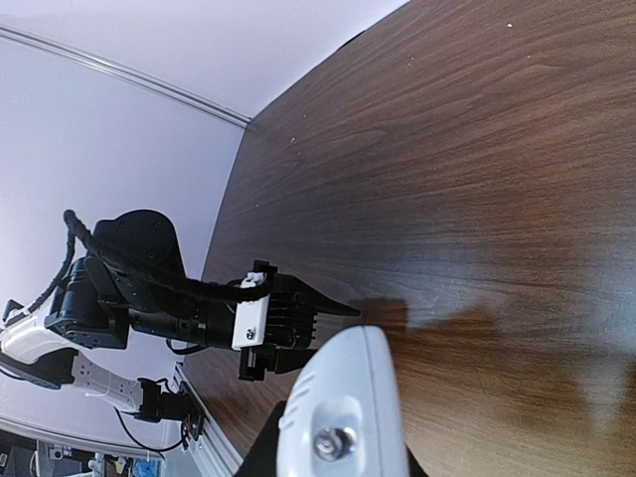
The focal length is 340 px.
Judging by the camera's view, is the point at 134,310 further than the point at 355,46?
No

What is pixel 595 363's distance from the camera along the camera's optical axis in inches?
5.45

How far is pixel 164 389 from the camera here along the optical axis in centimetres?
77.9

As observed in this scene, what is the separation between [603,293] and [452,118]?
206 millimetres

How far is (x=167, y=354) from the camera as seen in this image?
32.47 inches

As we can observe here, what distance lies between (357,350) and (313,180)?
0.410 m

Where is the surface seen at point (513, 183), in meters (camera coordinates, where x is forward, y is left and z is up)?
(0.220, -0.141, 0.039)

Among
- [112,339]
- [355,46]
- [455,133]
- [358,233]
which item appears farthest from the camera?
[355,46]

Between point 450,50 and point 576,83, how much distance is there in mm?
163

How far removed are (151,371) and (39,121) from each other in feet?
2.452

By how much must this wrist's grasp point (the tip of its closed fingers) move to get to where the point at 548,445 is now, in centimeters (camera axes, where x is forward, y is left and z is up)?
(5.0, -13.2, -7.0)

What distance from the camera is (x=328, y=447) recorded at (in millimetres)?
61

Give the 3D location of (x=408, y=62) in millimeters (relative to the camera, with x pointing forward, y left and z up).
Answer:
(369, -106, 215)

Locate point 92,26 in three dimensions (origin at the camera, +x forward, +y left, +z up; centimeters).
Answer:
(60.0, 58.3, 53.3)

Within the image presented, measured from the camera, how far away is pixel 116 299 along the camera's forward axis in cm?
23.6

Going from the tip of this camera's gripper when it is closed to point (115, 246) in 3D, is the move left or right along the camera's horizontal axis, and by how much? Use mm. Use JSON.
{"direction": "left", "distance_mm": 142}

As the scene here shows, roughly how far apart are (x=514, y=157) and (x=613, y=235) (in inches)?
3.90

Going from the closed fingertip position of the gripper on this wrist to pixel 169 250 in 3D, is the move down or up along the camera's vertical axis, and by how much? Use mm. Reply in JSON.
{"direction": "up", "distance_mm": 45}

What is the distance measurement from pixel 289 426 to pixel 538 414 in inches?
6.94

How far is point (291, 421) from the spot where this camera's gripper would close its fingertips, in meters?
0.028

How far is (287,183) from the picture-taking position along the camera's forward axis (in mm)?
547

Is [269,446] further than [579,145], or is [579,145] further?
[579,145]

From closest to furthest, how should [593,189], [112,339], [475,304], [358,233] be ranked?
[593,189], [475,304], [112,339], [358,233]

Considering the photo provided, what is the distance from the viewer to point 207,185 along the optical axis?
35.69 inches

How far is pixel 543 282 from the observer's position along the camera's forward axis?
0.183 m

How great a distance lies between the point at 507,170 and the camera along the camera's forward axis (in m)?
0.227

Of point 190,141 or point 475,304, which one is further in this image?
point 190,141
